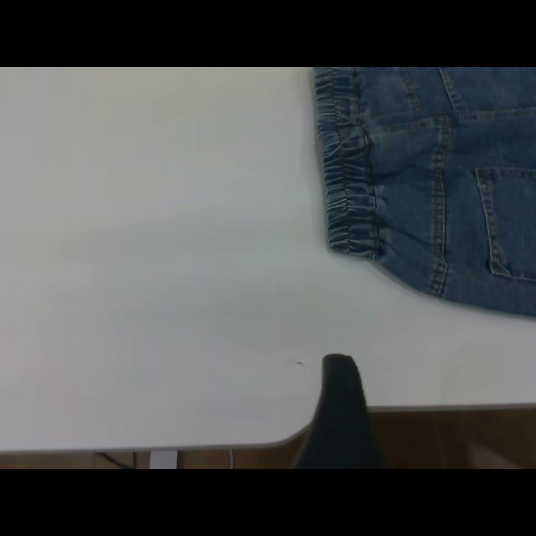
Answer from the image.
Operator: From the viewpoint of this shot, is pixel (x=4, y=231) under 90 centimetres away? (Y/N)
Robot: Y
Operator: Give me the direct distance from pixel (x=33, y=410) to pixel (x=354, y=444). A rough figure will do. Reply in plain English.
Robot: A string stretched from pixel (x=33, y=410) to pixel (x=354, y=444) would measure 39 centimetres.
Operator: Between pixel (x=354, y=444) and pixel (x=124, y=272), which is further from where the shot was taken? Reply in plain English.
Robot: Looking at pixel (x=124, y=272) and pixel (x=354, y=444), the one further back is pixel (x=124, y=272).
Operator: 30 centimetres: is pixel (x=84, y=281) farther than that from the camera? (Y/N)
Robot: Y
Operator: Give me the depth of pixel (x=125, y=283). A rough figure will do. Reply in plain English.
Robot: Judging by eye, pixel (x=125, y=283) is 47 centimetres from the camera.
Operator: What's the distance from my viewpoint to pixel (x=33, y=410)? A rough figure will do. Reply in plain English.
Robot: From the viewpoint of this photo, pixel (x=33, y=410) is 41 centimetres away.
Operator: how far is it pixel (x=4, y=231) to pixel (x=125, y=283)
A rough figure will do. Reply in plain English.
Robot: Pixel (x=125, y=283) lies at a distance from pixel (x=4, y=231) of about 13 centimetres.
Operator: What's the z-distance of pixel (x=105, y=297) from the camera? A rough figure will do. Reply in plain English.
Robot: Seen from the camera, pixel (x=105, y=297) lies at a depth of 46 centimetres.
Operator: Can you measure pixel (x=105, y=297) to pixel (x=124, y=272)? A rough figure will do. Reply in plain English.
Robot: The actual distance between pixel (x=105, y=297) and pixel (x=124, y=272) is close to 3 centimetres.
